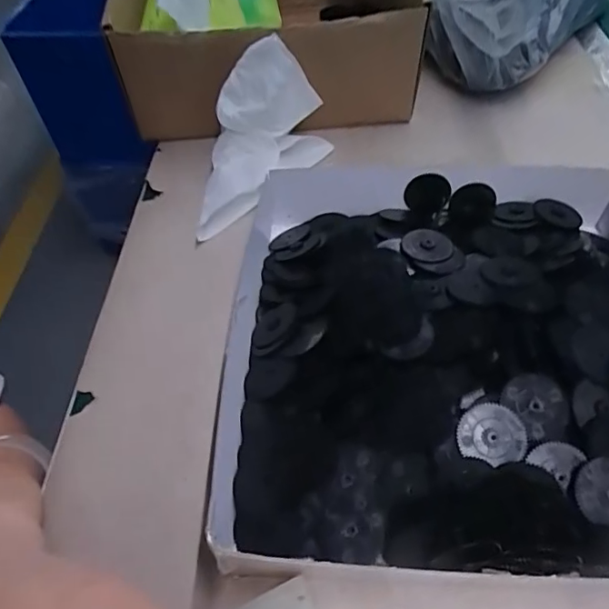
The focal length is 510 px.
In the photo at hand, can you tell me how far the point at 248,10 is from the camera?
409mm

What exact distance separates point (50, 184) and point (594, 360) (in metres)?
1.414

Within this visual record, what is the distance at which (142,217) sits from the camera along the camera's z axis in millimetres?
335

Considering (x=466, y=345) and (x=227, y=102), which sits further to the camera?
(x=227, y=102)

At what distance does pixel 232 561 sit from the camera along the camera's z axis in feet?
0.553

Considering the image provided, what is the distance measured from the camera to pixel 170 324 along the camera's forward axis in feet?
1.182

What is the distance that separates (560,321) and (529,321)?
0.014 metres

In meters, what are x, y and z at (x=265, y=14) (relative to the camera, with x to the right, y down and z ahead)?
(-0.032, -0.237, 0.421)

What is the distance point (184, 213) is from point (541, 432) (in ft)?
0.768

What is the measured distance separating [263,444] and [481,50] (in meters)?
0.303

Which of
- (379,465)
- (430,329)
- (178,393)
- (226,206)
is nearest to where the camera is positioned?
(379,465)

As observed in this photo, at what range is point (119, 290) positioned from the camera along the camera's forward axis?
13.76 inches

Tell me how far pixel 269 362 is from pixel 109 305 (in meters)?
0.171

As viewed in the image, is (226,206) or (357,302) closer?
(357,302)

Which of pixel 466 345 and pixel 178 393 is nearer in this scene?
pixel 466 345

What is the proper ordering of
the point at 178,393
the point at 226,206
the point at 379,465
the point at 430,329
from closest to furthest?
the point at 379,465 < the point at 430,329 < the point at 226,206 < the point at 178,393

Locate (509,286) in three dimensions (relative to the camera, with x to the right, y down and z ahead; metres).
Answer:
(0.097, -0.008, 0.244)

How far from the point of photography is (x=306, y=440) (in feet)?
0.704

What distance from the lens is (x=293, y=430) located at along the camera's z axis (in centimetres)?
21.7

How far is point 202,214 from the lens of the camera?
1.060ft

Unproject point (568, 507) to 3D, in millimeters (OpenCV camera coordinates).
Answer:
(98, 76, 191)

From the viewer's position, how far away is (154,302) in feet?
1.151

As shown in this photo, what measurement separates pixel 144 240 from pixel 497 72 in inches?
11.01
